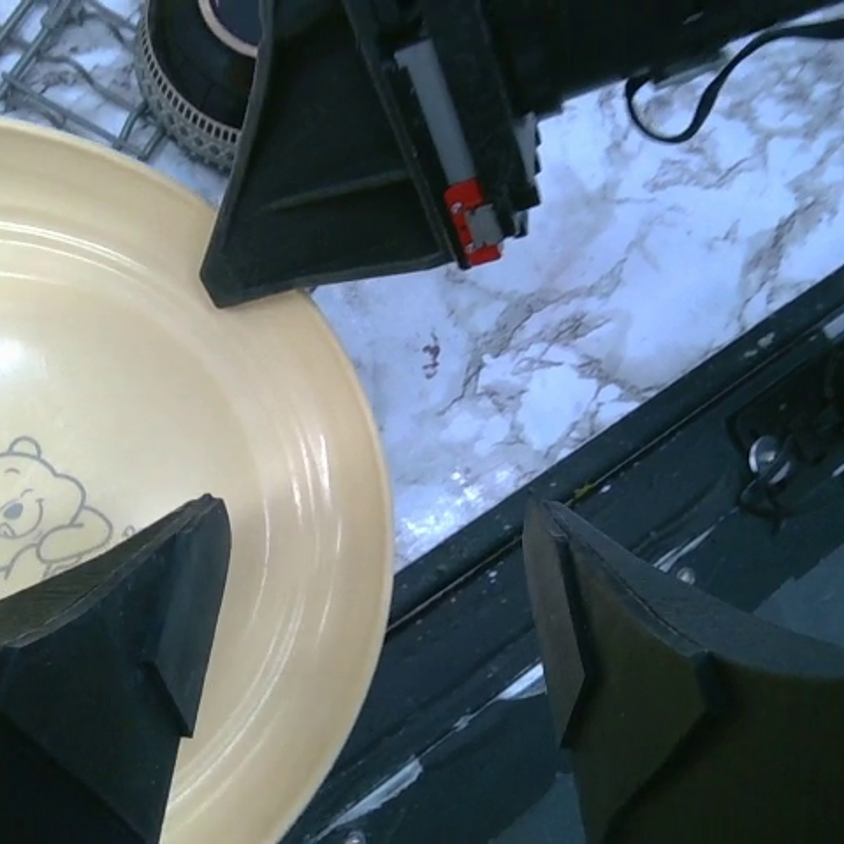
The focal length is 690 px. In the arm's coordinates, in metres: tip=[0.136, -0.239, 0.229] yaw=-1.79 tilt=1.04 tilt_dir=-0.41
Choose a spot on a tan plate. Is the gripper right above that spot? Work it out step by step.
Tan plate: pixel (43, 373)
Going straight down, the gripper lands at: (318, 519)
Gap right in the image ≈ -0.081 m
Gap up in the image ≈ 0.042 m
Image right, in the arm's axes = (cos(yaw), sin(yaw)) = (cos(-1.79), sin(-1.79)) = (-0.217, -0.976)
Image up, in the arm's axes = (-sin(yaw), cos(yaw)) = (0.976, -0.217)
Move = gap right × image right + gap up × image up = -0.081 × (-0.217, -0.976) + 0.042 × (0.976, -0.217) = (0.059, 0.070) m
Goal = tip + move = (0.136, -0.239) + (0.059, 0.070) = (0.195, -0.169) m
Distance to move = √(0.059² + 0.070²) = 0.092 m
Lined up (within 0.02 m)? 0.092 ≥ 0.02, so no
